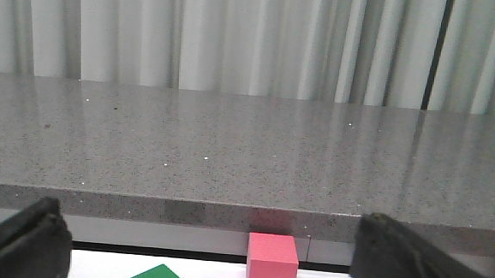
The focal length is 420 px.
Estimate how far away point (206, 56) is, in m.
1.144
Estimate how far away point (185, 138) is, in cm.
80.7
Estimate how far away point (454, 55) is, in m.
1.118
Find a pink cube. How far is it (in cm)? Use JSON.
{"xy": [273, 263], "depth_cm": 51.7}
